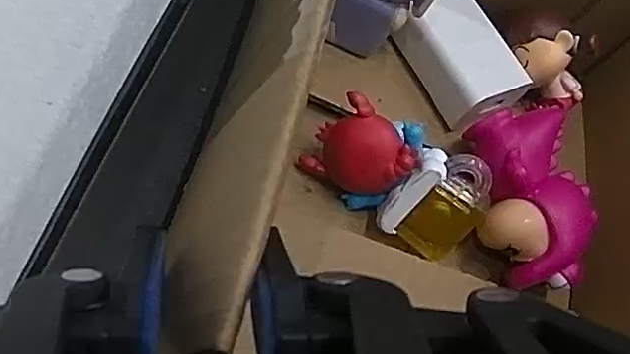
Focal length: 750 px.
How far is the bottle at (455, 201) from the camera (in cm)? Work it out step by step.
Physical size: about 3.3 cm
Opposite edges: (416, 251), (484, 165)
Size in the image = sqrt((484 - 416)^2 + (251 - 165)^2) = 110 px
Depth = focal length * physical size / size in the image = 750 * 3.3 / 110 = 22.5 cm
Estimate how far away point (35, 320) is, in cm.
8.7
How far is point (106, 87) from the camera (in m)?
0.229
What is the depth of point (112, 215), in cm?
21.2
